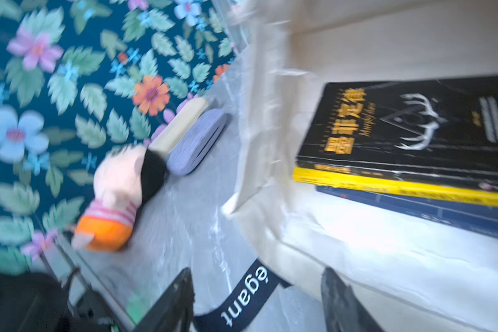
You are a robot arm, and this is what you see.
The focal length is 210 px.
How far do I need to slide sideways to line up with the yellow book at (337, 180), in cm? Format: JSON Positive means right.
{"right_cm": 9.5}
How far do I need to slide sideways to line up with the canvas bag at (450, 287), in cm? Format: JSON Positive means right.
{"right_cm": 16.0}
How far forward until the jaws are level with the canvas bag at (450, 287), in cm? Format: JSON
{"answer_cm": 5.0}
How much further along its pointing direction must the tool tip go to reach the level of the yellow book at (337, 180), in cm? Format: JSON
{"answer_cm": 14.0}
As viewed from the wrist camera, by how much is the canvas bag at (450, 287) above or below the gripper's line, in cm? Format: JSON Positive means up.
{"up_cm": -7.8}
